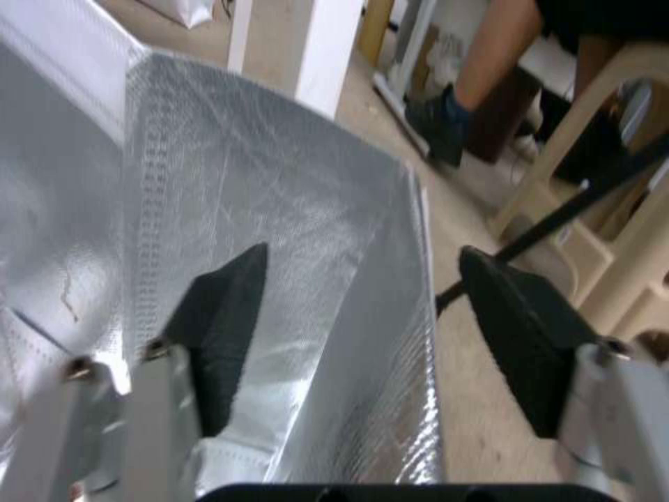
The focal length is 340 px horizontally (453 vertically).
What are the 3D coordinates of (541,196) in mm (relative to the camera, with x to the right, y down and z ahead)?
(477, -98, 786)

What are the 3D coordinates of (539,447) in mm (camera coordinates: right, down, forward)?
(266, 192, 442)

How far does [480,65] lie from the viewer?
96.0cm

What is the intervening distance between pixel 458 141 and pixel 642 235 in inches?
21.13

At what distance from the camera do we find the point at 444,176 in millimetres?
1031

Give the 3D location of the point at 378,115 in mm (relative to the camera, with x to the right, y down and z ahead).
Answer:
(146, -361, 1189)

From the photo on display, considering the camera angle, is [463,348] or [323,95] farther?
[463,348]

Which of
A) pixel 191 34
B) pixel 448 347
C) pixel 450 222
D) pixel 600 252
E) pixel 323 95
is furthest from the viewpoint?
pixel 191 34

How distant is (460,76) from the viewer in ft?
3.330

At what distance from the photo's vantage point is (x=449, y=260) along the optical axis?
0.683 m

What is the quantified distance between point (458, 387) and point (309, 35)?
15.58 inches

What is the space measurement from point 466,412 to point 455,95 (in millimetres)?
816

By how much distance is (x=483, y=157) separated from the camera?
1389 millimetres

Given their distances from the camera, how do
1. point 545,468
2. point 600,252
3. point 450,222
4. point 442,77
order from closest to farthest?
point 545,468
point 600,252
point 450,222
point 442,77

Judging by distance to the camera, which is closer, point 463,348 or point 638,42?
point 463,348

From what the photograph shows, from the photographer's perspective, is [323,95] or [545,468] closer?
[323,95]

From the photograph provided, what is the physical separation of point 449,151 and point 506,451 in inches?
31.27

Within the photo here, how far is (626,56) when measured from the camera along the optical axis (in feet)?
2.361

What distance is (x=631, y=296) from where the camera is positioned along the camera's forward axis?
65.3 centimetres

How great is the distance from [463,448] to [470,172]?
896 mm

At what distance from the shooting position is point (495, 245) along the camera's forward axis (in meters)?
0.828

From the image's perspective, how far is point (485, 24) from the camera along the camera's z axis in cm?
92.6

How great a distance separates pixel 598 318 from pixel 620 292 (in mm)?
56
